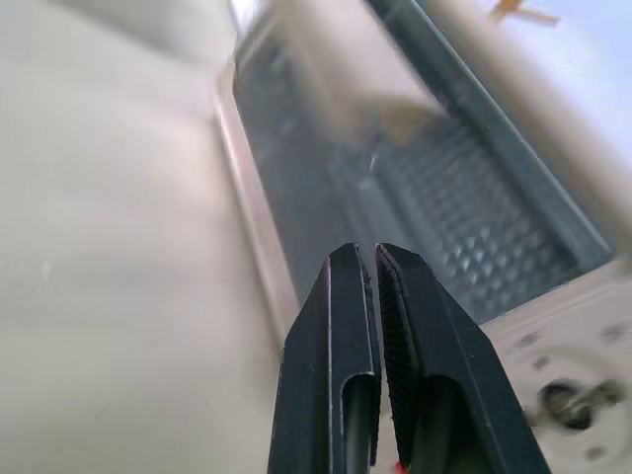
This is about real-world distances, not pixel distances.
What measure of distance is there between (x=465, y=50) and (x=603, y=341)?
0.376ft

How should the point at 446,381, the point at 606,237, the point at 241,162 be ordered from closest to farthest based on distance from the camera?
the point at 446,381, the point at 606,237, the point at 241,162

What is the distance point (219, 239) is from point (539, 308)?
0.664ft

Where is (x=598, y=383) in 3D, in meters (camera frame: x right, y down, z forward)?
(0.093, 0.048, 0.126)

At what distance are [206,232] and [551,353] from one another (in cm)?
21.3

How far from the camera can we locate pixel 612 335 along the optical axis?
122 millimetres

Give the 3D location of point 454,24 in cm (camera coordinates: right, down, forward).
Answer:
(5.9, -8.7, 15.9)

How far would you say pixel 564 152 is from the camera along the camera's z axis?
0.440 ft

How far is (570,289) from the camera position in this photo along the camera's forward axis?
12.5 cm

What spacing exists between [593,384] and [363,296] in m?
0.11

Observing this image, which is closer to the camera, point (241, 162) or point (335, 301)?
point (335, 301)

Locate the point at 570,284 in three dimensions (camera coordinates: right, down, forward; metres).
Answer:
(0.083, 0.015, 0.125)

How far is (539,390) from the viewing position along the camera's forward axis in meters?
0.13

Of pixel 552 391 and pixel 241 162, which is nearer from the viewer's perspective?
pixel 552 391

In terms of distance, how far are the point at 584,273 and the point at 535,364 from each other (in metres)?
0.03

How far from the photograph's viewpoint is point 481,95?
0.487 feet

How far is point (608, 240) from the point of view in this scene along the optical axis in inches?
4.80

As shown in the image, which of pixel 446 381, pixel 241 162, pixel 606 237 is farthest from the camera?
pixel 241 162

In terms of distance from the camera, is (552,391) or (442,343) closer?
(442,343)

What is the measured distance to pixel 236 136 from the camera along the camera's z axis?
27.3cm

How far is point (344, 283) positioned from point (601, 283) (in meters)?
0.10

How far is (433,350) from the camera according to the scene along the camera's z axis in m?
0.06

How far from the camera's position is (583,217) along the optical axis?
0.412 feet
